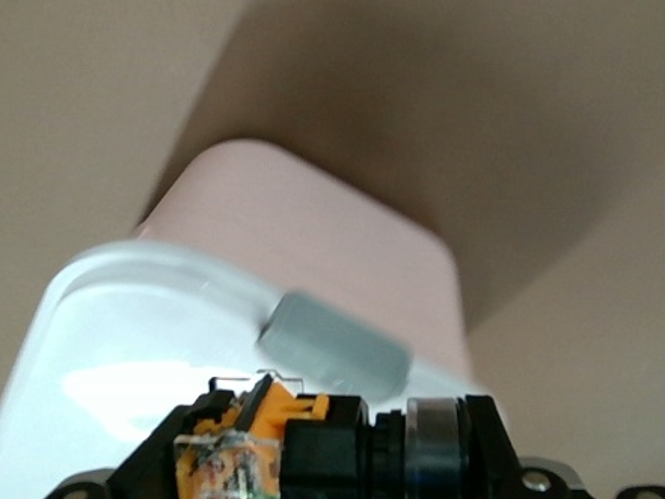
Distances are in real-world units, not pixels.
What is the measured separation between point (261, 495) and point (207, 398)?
0.028 meters

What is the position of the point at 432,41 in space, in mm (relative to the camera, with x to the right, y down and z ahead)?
(54, -114, 309)

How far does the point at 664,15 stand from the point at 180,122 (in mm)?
285

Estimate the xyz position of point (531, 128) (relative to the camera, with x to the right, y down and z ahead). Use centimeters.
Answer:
(11.8, -7.1, 33.4)

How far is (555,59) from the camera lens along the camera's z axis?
0.997ft

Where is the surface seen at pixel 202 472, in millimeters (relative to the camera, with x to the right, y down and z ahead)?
(-28, 49, 134)

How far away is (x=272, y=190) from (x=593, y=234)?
8.44 inches

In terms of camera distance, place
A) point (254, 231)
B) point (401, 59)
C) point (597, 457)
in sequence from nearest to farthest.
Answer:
point (254, 231)
point (401, 59)
point (597, 457)

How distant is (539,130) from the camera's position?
0.334 m

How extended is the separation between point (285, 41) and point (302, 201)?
0.091 meters

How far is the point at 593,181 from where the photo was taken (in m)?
0.351

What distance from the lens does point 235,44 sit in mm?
330

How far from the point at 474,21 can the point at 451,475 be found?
0.806 ft

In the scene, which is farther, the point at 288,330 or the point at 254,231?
the point at 254,231

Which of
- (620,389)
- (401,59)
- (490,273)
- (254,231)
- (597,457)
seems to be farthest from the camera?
(597,457)

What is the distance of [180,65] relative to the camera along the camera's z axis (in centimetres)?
34.5

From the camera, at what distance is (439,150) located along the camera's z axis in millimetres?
355

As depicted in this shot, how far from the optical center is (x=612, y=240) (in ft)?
1.239

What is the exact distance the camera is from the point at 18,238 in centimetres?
47.2

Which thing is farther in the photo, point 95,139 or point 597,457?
point 597,457

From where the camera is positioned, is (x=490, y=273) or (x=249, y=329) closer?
(x=249, y=329)

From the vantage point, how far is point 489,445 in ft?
0.419

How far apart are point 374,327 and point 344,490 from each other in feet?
0.450
